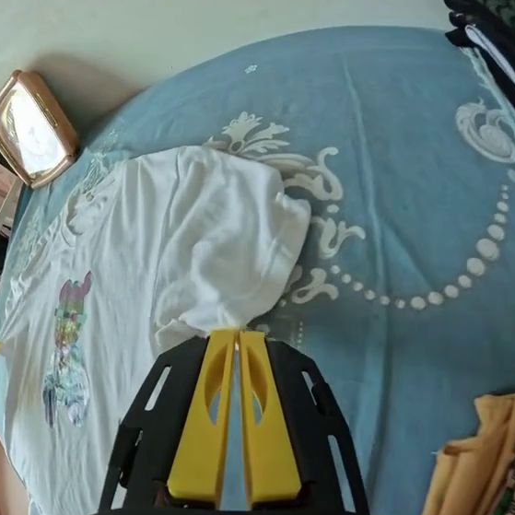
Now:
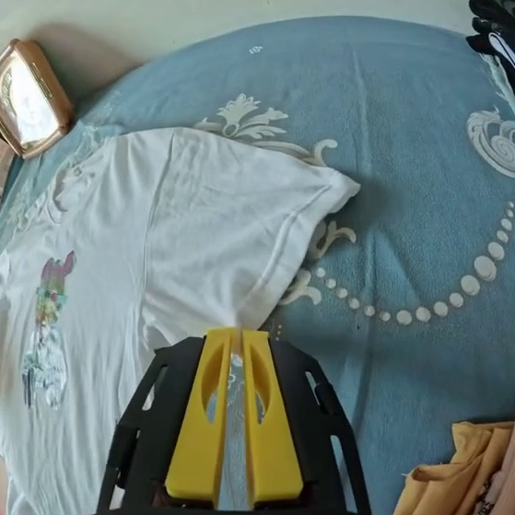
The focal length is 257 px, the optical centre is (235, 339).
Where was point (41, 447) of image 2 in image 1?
[65, 465]
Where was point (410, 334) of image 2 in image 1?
[425, 318]
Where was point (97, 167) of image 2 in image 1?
[109, 190]
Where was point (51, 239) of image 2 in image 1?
[67, 262]
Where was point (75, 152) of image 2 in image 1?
[84, 179]
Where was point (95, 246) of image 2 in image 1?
[113, 265]
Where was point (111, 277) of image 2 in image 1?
[132, 293]
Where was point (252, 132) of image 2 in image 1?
[258, 146]
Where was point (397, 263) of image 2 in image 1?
[405, 253]
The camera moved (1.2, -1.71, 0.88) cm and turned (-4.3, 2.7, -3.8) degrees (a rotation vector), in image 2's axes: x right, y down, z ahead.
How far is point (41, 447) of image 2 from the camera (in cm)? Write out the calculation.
In image 1: (65, 465)
Lens distortion: too large to triangulate
Depth: about 36.4 cm
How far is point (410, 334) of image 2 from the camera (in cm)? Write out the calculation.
In image 1: (425, 318)
Lens distortion: too large to triangulate
Depth: about 17.6 cm
